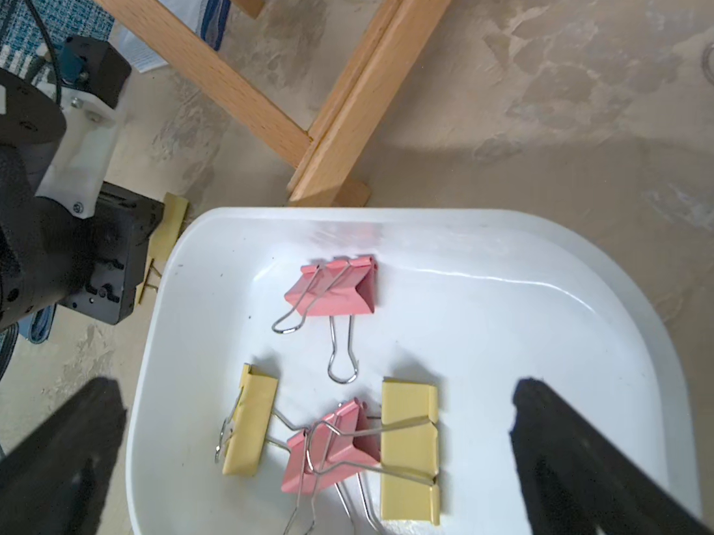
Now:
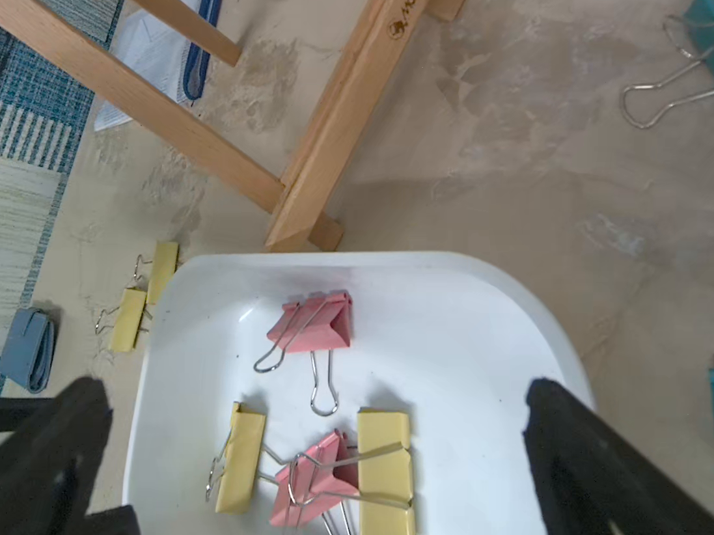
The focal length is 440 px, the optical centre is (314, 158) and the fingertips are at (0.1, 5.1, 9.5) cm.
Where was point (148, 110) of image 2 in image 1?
[171, 43]
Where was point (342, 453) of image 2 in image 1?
[362, 423]
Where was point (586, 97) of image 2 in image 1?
[660, 55]
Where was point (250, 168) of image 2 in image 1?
[277, 117]
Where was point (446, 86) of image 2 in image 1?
[494, 42]
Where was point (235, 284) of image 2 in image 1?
[251, 242]
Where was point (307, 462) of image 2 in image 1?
[324, 429]
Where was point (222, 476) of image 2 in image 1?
[231, 438]
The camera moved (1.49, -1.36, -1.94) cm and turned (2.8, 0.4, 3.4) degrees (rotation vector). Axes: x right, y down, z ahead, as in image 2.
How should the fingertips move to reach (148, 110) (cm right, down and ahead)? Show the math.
Match in image 1: (171, 43)
Lens distortion: small, but non-square pixels can throw off triangulation
Depth: about 23.1 cm
Right of the camera = (x - centre x) * depth / focal length = (148 - 314) * 23.1 / 440 = -8.7 cm
Down from the camera = (y - centre y) * depth / focal length = (110 - 158) * 23.1 / 440 = -2.5 cm
From the fingertips = (right, down, depth) - fingertips = (-8.7, -2.5, 23.1) - (0.1, 5.1, 9.5) = (-8.8, -7.6, 13.6) cm
Between the fingers? no
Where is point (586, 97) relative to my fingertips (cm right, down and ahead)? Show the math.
Match in image 1: (660, 55)
Lens distortion: small
Corrected for the turn = (660, 55) rotated by (-2.8, -0.4, -3.4) degrees = (645, 58)
Parallax in x = 645 - 586 = 59 px
Pixels from centre = 645 - 314 = 331 px
Depth = (focal length * move right - pixels from centre * move ahead) / parallax = (440 * 1.49 - 331 * (-1.94)) / 59 = (655.6 - (-642.14)) / 59 = 1297.74 / 59 = 22.0 cm
Right of the camera: about 13.7 cm
Down from the camera: about -2.8 cm
From the fingertips = (right, down, depth) - fingertips = (13.7, -2.8, 22.0) - (0.1, 5.1, 9.5) = (13.6, -7.9, 12.5) cm
Between the fingers? no
